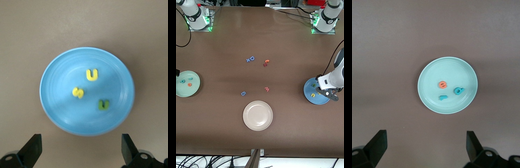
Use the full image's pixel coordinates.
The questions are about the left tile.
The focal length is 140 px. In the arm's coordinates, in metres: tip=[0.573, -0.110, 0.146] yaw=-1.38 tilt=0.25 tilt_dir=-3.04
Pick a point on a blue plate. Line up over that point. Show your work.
Blue plate: pixel (65, 112)
Where the gripper would land: (87, 92)
Gap right in the picture ≈ -0.053 m
Gap up in the picture ≈ -0.049 m
Picture right, in the arm's axes = (cos(yaw), sin(yaw)) = (cos(-1.38), sin(-1.38)) = (0.190, -0.982)
Picture up, in the arm's axes = (-sin(yaw), cos(yaw)) = (0.982, 0.190)
Move = gap right × picture right + gap up × picture up = -0.053 × (0.190, -0.982) + (-0.049) × (0.982, 0.190) = (-0.058, 0.043) m
Target = tip + move = (0.573, -0.110) + (-0.058, 0.043) = (0.515, -0.067) m
Distance to move = √((-0.058)² + 0.043²) = 0.072 m
Already lined up (within 0.02 m)? 0.072 ≥ 0.02, so no
